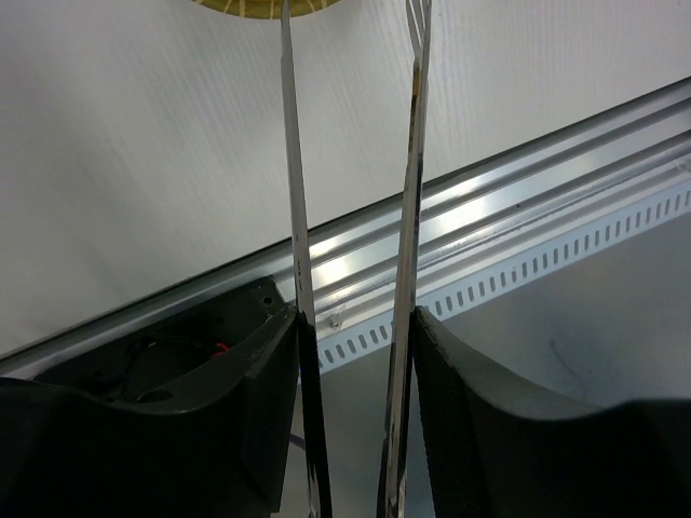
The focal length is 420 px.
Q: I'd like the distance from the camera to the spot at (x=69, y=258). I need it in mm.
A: 279
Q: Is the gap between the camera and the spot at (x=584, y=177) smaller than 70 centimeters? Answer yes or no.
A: Yes
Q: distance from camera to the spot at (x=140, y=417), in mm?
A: 44
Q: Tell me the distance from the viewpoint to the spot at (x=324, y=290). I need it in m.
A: 0.343
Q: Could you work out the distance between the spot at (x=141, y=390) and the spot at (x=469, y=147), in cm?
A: 28.3
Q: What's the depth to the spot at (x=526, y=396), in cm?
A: 7.0
